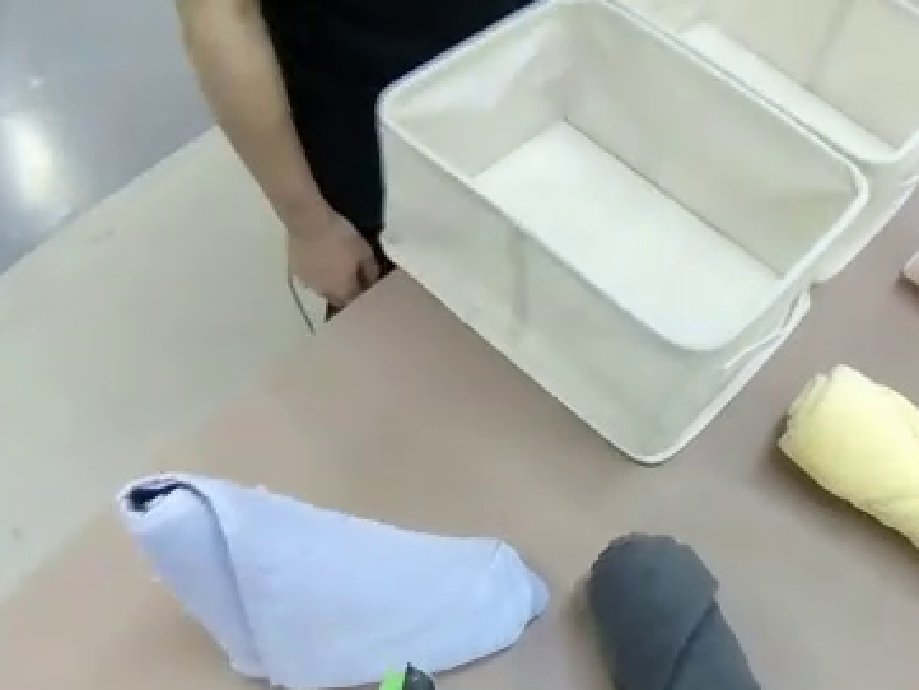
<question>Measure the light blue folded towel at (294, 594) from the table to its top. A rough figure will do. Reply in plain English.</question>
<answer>In this pose, the height of the light blue folded towel at (294, 594) is 19 cm.</answer>
